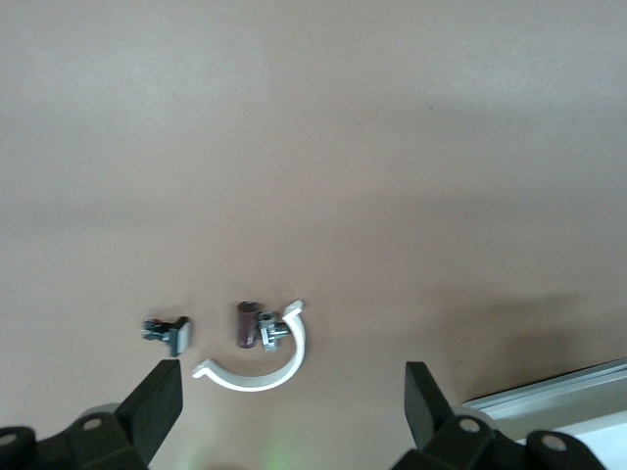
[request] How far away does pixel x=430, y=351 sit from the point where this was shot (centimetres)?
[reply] Roughly 57.6 centimetres.
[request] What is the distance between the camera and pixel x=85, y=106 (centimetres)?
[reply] The depth is 44.5 centimetres.
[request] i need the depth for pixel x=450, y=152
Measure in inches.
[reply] Roughly 18.4 inches.
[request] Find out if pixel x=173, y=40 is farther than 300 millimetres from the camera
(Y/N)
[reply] Y
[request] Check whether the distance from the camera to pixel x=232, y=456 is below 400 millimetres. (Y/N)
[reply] N
